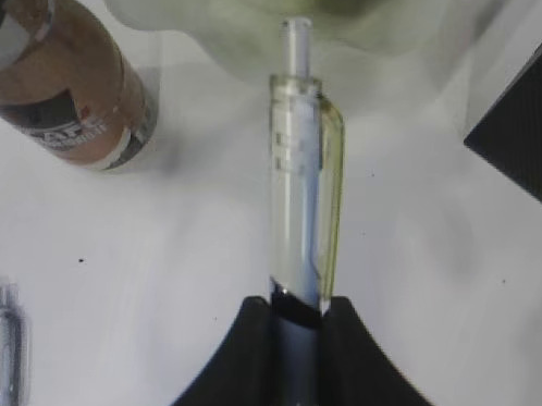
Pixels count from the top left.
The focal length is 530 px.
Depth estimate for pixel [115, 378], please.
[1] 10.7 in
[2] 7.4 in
1
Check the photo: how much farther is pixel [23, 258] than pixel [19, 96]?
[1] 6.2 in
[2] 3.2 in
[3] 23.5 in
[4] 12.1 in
2
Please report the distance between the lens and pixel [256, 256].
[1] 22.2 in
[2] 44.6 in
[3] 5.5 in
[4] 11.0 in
4
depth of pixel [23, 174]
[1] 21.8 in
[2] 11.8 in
2
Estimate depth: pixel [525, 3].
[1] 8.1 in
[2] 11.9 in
2
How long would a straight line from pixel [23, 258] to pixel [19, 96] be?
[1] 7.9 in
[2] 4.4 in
2
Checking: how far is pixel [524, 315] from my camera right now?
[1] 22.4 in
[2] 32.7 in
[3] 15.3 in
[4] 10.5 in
4
